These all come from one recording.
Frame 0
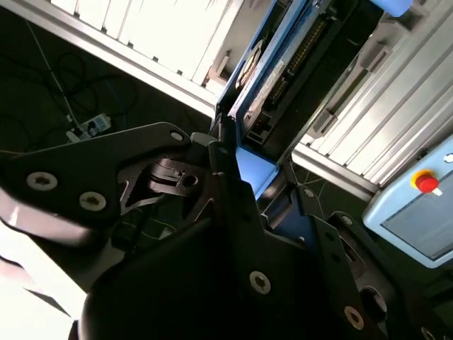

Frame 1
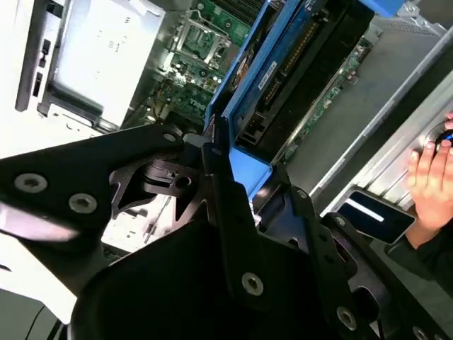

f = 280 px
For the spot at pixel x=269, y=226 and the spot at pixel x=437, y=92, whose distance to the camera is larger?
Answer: The more distant is the spot at pixel x=437, y=92.
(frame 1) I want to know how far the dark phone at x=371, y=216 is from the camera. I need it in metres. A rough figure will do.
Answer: Around 0.55 meters.
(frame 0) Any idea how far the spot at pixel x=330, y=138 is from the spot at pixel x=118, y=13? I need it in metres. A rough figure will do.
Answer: I get 0.36 meters.
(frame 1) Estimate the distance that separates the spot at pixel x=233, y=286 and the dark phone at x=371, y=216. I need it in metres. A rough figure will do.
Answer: About 0.57 meters.
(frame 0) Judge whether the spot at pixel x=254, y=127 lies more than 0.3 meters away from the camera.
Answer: No
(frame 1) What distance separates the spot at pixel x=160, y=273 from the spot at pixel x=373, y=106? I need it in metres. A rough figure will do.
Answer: ~0.35 meters
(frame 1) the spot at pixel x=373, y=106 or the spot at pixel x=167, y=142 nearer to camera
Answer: The nearer one is the spot at pixel x=167, y=142.
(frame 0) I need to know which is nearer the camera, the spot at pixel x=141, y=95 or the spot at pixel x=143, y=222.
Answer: Looks like the spot at pixel x=141, y=95.
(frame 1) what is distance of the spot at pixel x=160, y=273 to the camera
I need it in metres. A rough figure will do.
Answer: That's 0.06 meters.
